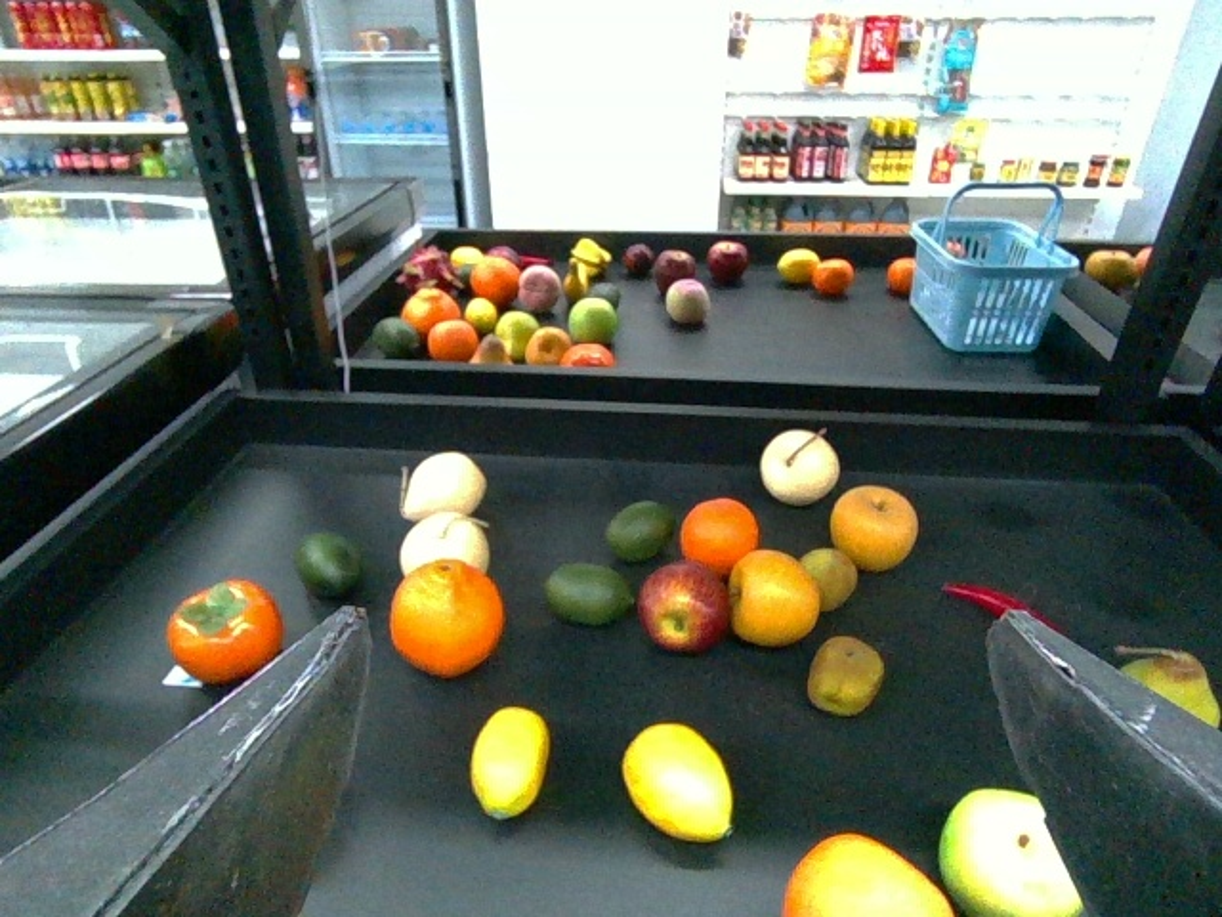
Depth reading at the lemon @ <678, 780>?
roughly 53.3cm

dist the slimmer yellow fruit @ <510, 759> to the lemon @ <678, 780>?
roughly 12.2cm

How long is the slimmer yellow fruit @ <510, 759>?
roughly 8.1cm

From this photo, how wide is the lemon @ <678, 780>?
roughly 7.2cm

